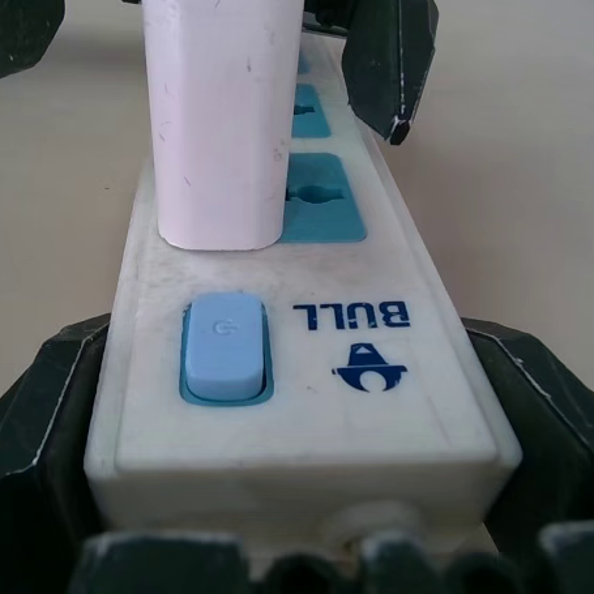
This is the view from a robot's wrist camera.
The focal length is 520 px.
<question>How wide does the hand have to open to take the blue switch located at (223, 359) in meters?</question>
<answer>approximately 0.011 meters</answer>
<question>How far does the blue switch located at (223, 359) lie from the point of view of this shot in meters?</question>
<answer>approximately 0.069 meters</answer>
